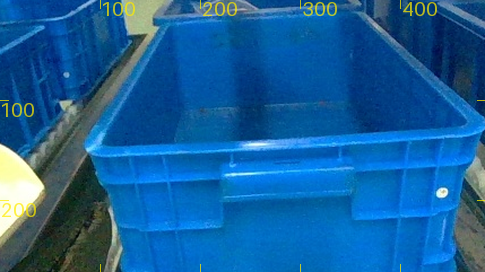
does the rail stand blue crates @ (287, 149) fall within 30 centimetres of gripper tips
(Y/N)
Y.
